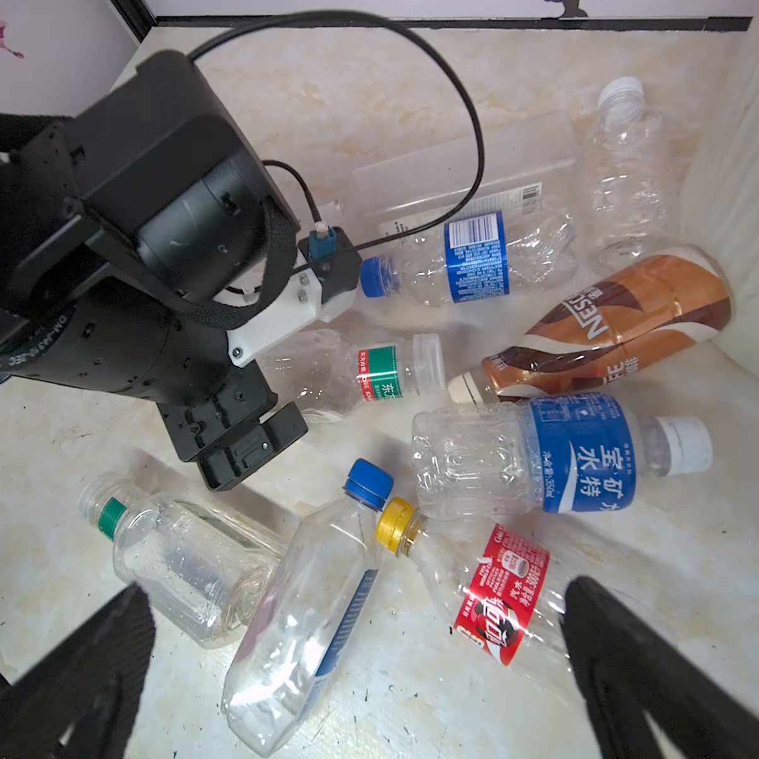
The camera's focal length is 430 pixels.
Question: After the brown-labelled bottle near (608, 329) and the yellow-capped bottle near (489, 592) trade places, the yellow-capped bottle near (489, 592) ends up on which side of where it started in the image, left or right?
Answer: Right.

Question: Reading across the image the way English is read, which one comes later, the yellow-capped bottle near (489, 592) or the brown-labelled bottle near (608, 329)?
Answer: The brown-labelled bottle.

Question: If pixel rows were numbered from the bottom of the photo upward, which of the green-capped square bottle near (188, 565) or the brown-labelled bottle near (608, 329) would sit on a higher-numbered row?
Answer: The brown-labelled bottle.

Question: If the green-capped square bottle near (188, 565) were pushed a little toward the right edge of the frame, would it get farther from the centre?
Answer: No.

